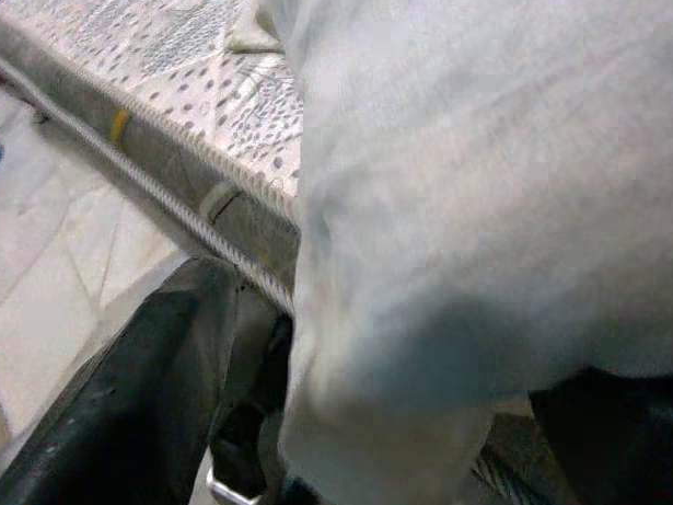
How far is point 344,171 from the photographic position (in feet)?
0.247

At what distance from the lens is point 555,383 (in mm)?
67

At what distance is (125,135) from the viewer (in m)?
0.349

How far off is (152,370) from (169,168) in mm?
263

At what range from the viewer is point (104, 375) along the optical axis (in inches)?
2.41

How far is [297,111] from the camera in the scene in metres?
0.258

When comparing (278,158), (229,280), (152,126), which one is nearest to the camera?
(229,280)

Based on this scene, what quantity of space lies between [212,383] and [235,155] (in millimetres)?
197

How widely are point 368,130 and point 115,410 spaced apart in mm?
54

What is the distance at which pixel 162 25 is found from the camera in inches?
15.04

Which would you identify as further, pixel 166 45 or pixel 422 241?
pixel 166 45

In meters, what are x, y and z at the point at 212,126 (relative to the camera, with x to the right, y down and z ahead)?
(-0.078, -0.079, 0.281)

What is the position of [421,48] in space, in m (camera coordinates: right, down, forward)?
(0.013, -0.032, 0.069)

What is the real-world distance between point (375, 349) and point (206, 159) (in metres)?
0.231

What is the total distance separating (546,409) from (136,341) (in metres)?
0.067

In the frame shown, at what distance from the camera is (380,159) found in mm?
69

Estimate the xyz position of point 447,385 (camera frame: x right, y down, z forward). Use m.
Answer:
(0.016, 0.019, 0.066)

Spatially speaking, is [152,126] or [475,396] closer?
[475,396]

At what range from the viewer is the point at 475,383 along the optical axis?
65 mm

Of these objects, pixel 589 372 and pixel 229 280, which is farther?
pixel 229 280

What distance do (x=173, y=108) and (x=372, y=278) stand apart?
28.7 centimetres

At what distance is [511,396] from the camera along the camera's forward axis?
0.067 metres

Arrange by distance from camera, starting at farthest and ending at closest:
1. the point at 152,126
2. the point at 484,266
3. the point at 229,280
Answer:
the point at 152,126 > the point at 229,280 > the point at 484,266
